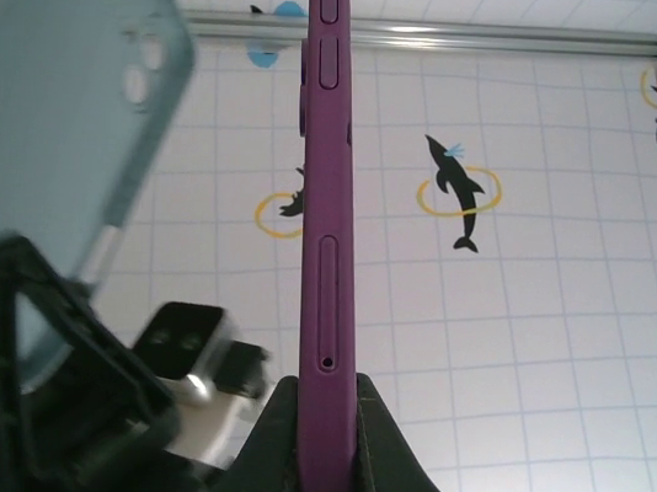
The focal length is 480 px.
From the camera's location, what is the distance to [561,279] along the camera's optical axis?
727 mm

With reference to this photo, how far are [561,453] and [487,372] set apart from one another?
0.148m

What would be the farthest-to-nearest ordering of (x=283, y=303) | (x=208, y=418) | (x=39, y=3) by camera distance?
(x=283, y=303)
(x=208, y=418)
(x=39, y=3)

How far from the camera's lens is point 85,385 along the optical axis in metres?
0.159

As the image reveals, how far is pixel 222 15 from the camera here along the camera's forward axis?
2.290 feet

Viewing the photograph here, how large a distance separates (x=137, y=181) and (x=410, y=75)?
665mm

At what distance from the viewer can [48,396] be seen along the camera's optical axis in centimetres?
15.5

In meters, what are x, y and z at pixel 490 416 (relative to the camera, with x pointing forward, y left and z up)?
(0.669, -0.222, -0.233)

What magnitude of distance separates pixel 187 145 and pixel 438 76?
0.407 metres

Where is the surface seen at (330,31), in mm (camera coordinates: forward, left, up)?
(91, 0, 41)

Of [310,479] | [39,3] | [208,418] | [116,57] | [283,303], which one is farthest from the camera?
[283,303]

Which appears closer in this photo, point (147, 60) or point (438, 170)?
point (147, 60)

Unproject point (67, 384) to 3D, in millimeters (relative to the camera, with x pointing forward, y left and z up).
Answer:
(158, 87, -46)

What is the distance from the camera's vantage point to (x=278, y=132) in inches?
27.82

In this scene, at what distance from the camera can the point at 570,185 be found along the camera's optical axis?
76.2 centimetres

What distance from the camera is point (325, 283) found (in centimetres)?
7.6

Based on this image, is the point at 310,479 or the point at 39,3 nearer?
the point at 310,479

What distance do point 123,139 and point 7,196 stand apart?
0.155ft

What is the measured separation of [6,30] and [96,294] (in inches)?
21.85

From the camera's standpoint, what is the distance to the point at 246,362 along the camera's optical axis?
0.219 meters

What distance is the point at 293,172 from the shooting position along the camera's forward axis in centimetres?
69.8

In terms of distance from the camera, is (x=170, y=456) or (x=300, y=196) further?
(x=300, y=196)

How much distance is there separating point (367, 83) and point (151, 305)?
17.99 inches
